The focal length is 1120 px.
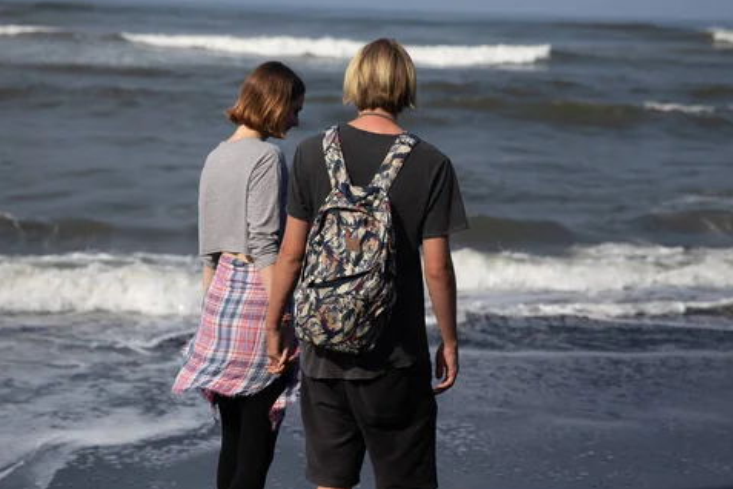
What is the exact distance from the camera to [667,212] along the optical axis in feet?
39.3

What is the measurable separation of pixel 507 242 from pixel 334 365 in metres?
7.86

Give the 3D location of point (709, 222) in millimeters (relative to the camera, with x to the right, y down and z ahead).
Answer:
(3598, -234, 11664)

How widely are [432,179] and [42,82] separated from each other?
1861 centimetres

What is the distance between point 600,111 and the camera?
19947 mm

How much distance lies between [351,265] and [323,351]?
0.29 meters

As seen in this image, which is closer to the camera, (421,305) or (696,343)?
(421,305)

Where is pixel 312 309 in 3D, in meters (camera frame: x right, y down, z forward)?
(-0.14, 0.18, 3.01)

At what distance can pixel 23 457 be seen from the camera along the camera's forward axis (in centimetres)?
478

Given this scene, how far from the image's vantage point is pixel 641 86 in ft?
81.5

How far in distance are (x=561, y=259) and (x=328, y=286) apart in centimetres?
713

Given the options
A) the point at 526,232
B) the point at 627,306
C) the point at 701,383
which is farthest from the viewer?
the point at 526,232

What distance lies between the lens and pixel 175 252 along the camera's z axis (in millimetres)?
9821

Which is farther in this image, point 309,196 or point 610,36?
point 610,36

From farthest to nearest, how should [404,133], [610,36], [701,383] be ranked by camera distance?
[610,36]
[701,383]
[404,133]

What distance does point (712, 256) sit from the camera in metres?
9.99

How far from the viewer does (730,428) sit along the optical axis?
5.37 metres

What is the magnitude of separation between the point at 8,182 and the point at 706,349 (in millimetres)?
8086

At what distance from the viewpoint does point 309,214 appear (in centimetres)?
309

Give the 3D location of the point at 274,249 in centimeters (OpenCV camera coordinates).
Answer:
(-28, 2, 340)

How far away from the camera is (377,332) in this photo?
300cm

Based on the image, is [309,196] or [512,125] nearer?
[309,196]

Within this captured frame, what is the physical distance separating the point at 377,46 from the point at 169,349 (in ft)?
13.4
